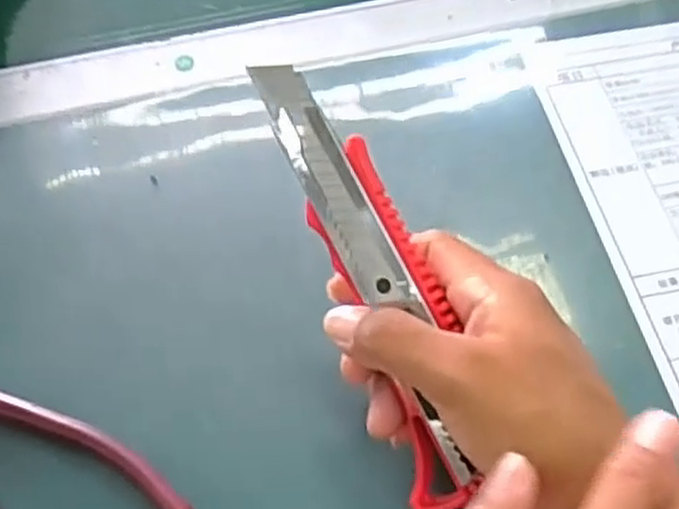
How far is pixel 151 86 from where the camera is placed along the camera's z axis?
422 millimetres

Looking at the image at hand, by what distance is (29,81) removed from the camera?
430mm

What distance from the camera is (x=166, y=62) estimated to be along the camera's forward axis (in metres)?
0.43

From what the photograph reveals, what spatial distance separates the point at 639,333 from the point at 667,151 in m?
0.10

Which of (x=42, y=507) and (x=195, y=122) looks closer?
(x=42, y=507)

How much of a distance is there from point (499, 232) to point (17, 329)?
20.9 centimetres

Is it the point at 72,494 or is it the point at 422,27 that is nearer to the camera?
the point at 72,494

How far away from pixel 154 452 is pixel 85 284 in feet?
0.29

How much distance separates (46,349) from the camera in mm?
333

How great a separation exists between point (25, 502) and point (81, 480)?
20mm

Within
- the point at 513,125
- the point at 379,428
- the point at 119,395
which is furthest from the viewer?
the point at 513,125

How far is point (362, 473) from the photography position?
29.3cm

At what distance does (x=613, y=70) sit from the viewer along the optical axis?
1.353 ft

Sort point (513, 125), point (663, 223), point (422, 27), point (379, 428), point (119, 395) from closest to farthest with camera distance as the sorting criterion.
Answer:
point (379, 428)
point (119, 395)
point (663, 223)
point (513, 125)
point (422, 27)

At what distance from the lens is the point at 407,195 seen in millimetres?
370

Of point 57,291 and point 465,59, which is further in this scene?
point 465,59

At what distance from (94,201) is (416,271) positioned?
17.4 centimetres

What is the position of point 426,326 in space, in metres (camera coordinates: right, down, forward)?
(0.027, 0.023, 0.250)

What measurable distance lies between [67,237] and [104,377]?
74mm

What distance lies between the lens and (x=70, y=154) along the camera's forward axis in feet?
1.29

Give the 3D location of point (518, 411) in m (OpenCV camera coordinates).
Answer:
(0.052, 0.046, 0.230)

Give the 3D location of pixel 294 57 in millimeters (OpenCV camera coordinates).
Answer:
(-23, -101, 422)

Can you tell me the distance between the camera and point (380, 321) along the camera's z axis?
0.833 feet
